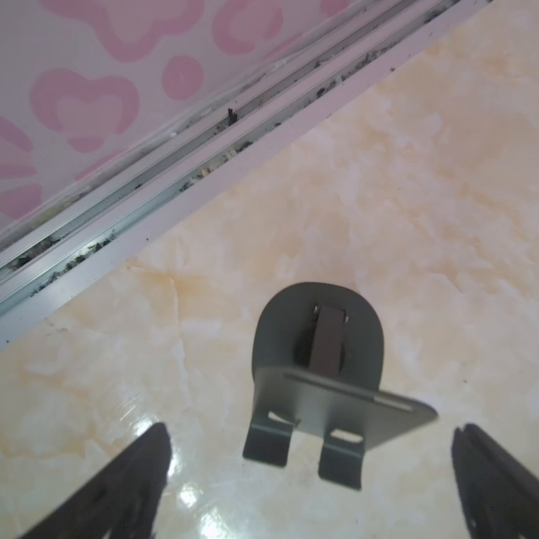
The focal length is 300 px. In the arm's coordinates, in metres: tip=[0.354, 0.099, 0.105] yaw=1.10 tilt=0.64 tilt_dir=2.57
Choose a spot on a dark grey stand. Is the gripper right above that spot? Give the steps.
Dark grey stand: at (318, 307)
Spot straight below the gripper: (303, 422)
Gap right in the image ≈ 0.013 m
Gap up in the image ≈ 0.045 m
Image right, in the arm's axes = (cos(yaw), sin(yaw)) = (cos(1.10), sin(1.10)) = (0.454, 0.891)
Image up, in the arm's axes = (-sin(yaw), cos(yaw)) = (-0.891, 0.454)
Move = gap right * image right + gap up * image up = 0.013 * (0.454, 0.891) + 0.045 * (-0.891, 0.454) = (-0.034, 0.032) m
Target = tip + move = (0.354, 0.099) + (-0.034, 0.032) = (0.320, 0.131) m
Length of the move = sqrt((-0.034)^2 + 0.032^2) = 0.047 m
Lined up (within 0.02 m)? 0.047 >= 0.02, so no
